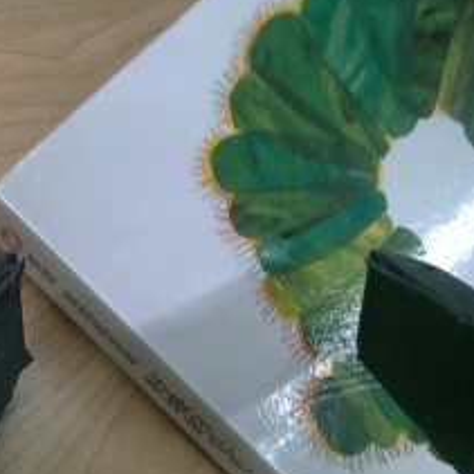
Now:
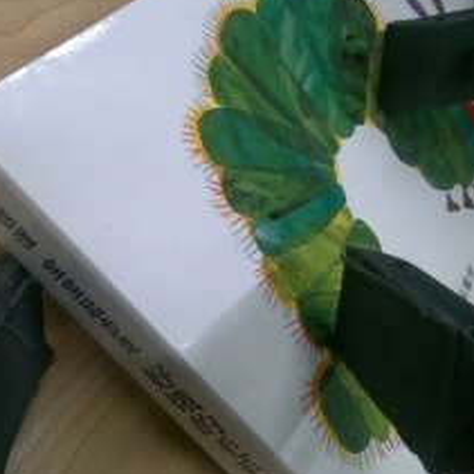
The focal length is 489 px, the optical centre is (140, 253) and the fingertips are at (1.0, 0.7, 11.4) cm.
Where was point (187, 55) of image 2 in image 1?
[209, 83]
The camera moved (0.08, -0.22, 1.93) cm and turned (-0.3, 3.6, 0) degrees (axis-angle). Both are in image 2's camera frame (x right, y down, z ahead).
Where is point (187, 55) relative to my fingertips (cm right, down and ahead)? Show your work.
Match in image 1: (209, 83)
Lens distortion: small
Corrected for the turn = (209, 83) rotated by (0.3, -3.6, 0) degrees = (178, 81)
Parallax in y = 81 - 55 = 26 px
Pixels from centre = 81 - 253 = -172 px
Depth = (focal length × move down - pixels from centre × move ahead) / parallax = (489 × (-0.22) - (-172) × 1.93) / 26 = (-107.58 - (-331.96)) / 26 = 224.38 / 26 = 8.6 cm
Right of the camera = (x - centre x) × depth / focal length = (187 - 140) × 8.6 / 489 = 0.8 cm
Down from the camera = (y - centre y) × depth / focal length = (55 - 253) × 8.6 / 489 = -3.5 cm
Offset = (right, down, depth) - fingertips = (0.8, -3.5, 8.6) - (1.0, 0.7, 11.4) = (-0.2, -4.2, -2.8) cm
Would the fingertips close on that exact spot? no
